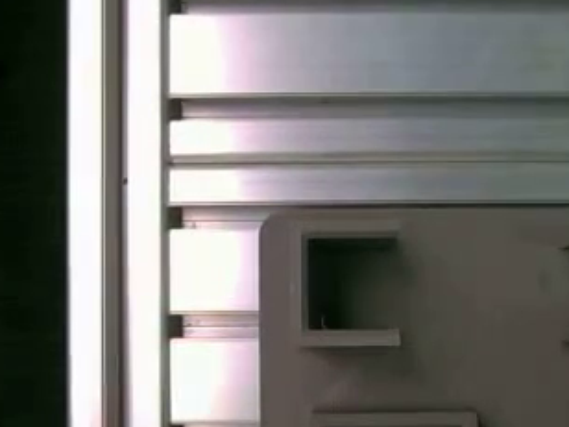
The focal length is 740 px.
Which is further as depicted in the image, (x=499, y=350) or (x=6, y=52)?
(x=6, y=52)

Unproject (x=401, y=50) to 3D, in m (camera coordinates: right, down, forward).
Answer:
(0.044, -0.060, 0.278)

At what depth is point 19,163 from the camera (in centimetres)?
117.7

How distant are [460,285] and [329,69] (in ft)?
0.307

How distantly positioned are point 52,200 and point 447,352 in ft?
3.280

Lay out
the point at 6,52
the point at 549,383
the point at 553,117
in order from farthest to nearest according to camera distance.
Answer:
1. the point at 6,52
2. the point at 553,117
3. the point at 549,383

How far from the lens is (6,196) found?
117.2cm

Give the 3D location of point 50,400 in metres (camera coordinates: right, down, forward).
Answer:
(-0.353, 0.284, 1.121)

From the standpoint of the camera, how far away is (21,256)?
115.6cm

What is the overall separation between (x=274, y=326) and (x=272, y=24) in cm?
11.2

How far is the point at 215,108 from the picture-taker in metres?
0.284

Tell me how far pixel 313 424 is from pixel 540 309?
9.0 centimetres

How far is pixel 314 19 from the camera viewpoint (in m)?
0.282

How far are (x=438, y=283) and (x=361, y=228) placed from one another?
45 mm

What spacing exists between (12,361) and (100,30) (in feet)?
3.152

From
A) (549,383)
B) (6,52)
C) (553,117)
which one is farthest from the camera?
(6,52)

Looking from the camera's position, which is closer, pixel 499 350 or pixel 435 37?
pixel 499 350

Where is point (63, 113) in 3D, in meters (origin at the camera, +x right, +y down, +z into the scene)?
(-0.334, -0.149, 1.180)

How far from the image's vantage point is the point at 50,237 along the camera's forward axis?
1156 millimetres

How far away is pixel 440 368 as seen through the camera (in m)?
0.253

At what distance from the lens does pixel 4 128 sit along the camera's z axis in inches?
46.73

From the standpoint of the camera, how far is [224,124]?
281 millimetres

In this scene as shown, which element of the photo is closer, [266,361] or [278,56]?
[266,361]
